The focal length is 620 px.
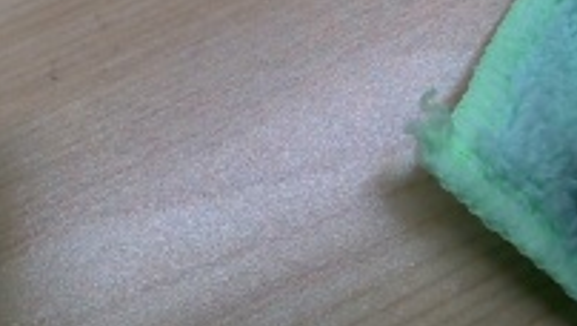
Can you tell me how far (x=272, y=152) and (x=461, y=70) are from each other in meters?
0.035

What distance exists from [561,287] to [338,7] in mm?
56

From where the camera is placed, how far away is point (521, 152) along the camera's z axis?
3.60 inches

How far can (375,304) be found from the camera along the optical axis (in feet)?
0.308

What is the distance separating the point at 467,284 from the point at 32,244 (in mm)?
65

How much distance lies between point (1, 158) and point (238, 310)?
44 mm

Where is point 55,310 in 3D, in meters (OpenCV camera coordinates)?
(-0.034, 0.021, 0.089)

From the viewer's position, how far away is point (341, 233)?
97 mm

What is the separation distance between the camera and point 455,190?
0.092 m

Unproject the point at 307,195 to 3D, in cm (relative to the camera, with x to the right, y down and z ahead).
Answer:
(0.3, 0.5, 9.8)

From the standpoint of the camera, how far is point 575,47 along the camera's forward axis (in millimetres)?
98

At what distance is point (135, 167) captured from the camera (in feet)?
0.316

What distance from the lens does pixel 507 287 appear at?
97 mm

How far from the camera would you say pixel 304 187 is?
9.8 cm

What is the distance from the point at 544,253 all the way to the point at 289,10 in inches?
2.17

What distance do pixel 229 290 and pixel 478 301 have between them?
3.6 cm

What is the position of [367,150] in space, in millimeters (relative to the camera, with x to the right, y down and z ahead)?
(12, -2, 101)

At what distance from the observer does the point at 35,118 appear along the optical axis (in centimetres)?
9.7
